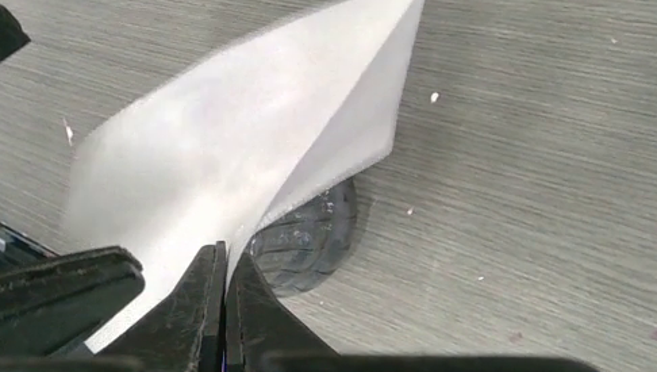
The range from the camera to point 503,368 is 35 mm.
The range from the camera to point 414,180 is 330 mm.
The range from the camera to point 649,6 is 282 mm.
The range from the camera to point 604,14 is 289 mm.
